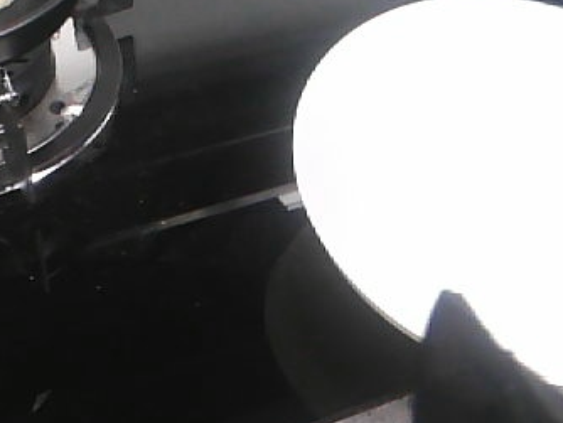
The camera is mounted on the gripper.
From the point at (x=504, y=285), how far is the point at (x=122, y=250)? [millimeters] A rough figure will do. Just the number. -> 157
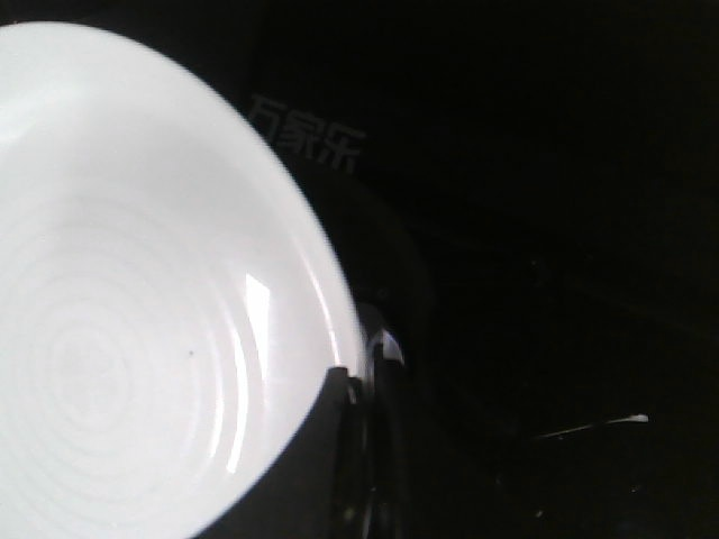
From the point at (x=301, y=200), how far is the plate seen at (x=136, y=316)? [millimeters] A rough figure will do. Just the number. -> 53
